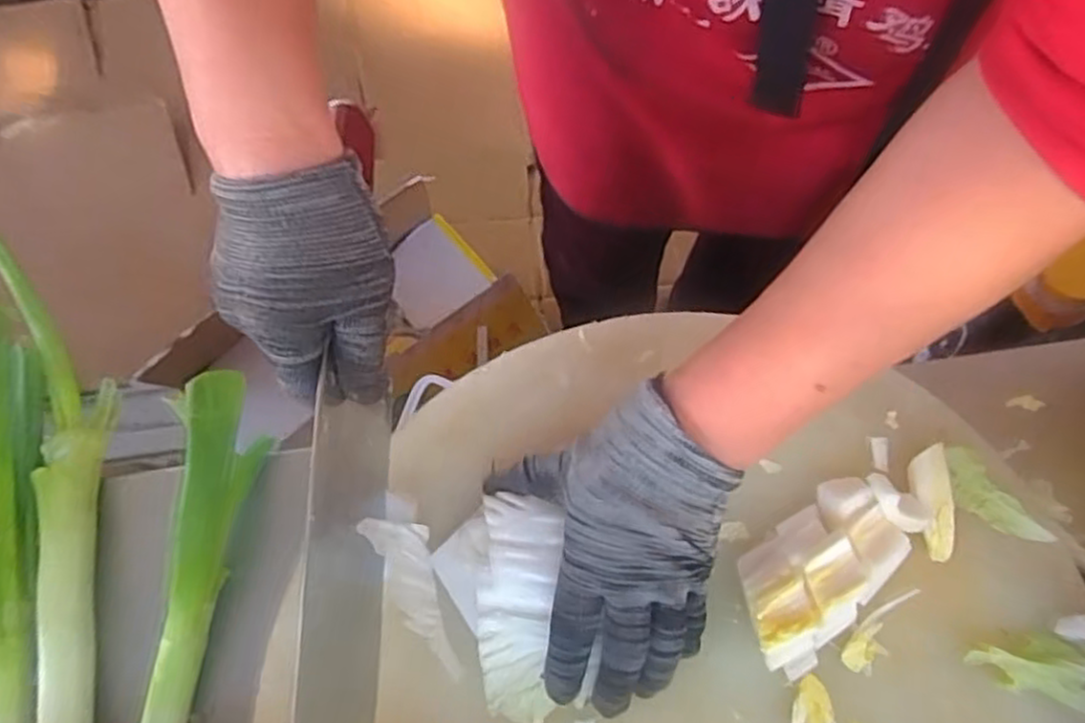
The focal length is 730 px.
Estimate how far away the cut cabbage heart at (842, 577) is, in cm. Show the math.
Opposite edges: (761, 653), (914, 500)
True size ≈ 11.6 cm
Apparent size = √((914 − 761)² + (653 − 500)²) = 216 px
Depth = focal length × true size ÷ apparent size = 730 × 11.6 ÷ 216 = 39.2 cm
